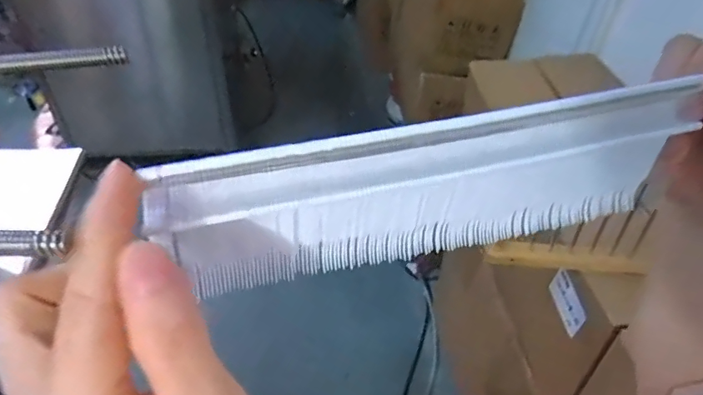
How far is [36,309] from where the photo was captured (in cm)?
15.5

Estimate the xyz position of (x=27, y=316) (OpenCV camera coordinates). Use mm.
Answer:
(-98, 36, 154)

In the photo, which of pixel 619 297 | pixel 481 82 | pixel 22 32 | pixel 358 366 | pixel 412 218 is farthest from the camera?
pixel 22 32

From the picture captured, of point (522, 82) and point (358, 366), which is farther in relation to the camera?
point (358, 366)

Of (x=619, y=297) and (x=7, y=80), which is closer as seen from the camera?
(x=619, y=297)

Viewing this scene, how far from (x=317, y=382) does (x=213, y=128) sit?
1281 mm

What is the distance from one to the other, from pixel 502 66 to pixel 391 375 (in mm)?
894

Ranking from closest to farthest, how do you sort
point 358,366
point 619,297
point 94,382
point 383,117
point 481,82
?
point 94,382
point 619,297
point 481,82
point 358,366
point 383,117

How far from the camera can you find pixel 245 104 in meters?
2.12

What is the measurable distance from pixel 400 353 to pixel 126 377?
1365 mm

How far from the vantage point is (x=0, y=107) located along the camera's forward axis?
73.44 inches

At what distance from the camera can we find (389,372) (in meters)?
1.41

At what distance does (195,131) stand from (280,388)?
52.79 inches

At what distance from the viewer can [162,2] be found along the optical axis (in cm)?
249.6

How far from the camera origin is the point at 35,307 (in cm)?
15.5

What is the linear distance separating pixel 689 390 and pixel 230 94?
1.96 metres

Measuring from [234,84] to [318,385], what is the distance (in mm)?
1257

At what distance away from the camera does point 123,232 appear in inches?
6.00

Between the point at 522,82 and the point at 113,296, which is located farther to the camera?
the point at 522,82

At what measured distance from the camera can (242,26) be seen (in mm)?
2055

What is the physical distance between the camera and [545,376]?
879mm

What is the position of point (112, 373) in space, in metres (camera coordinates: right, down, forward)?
(-0.067, 0.050, 0.141)

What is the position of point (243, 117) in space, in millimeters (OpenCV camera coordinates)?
(-462, -344, 2147)
